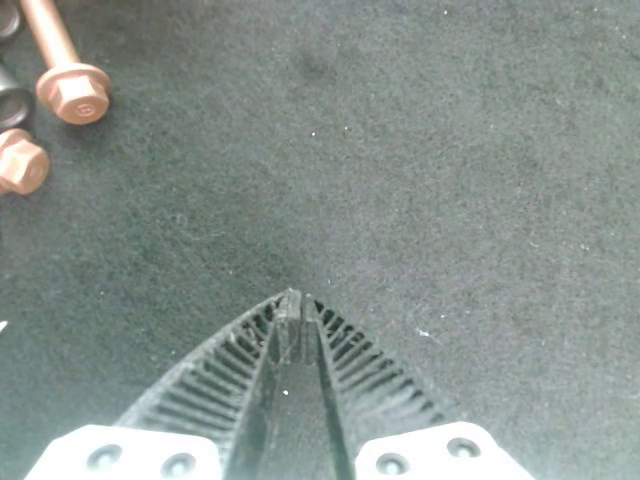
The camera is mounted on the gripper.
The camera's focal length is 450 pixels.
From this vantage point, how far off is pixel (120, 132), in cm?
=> 14.8 cm
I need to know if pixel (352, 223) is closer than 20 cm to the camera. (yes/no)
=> yes
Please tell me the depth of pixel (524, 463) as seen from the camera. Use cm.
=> 13.5 cm
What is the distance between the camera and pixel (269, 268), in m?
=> 0.143 m
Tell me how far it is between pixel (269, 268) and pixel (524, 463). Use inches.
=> 3.8 in
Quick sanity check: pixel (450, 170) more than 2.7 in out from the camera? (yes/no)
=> yes
